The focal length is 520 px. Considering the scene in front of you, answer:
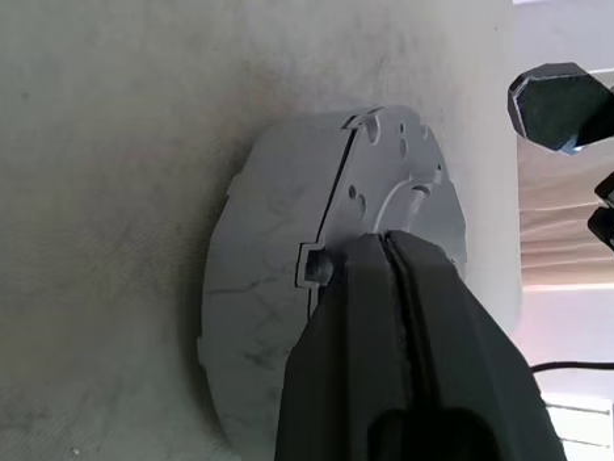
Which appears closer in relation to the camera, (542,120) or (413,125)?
(413,125)

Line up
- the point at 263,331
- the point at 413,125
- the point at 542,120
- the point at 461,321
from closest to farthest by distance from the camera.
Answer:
the point at 461,321 < the point at 263,331 < the point at 413,125 < the point at 542,120

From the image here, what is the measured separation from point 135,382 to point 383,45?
16.3cm

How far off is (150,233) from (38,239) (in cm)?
2.3

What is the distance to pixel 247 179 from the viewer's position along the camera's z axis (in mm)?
110

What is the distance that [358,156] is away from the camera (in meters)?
0.106

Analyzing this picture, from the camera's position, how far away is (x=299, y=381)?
6.4 cm

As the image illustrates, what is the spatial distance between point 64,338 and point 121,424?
21mm

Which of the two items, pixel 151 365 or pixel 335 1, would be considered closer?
pixel 151 365

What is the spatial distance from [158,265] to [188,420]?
3.3 centimetres

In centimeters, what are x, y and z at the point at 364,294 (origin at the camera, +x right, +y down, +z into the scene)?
(0.8, 0.9, 7.1)

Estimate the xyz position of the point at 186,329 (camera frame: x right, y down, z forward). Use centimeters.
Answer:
(-2.5, 2.0, 10.8)

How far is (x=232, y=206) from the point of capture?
108 millimetres

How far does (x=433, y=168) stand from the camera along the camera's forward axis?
5.72 inches

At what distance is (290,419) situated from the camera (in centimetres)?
6.1

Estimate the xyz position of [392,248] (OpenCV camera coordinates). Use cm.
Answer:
(1.5, 0.3, 8.7)

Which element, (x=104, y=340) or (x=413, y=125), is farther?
(x=413, y=125)

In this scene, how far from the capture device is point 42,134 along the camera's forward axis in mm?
79

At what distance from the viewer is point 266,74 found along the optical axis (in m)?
0.134

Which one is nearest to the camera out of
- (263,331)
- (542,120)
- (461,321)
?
(461,321)

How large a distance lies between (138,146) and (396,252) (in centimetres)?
5.1

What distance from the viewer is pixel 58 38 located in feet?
0.264

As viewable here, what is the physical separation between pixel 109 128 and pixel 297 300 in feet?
0.145
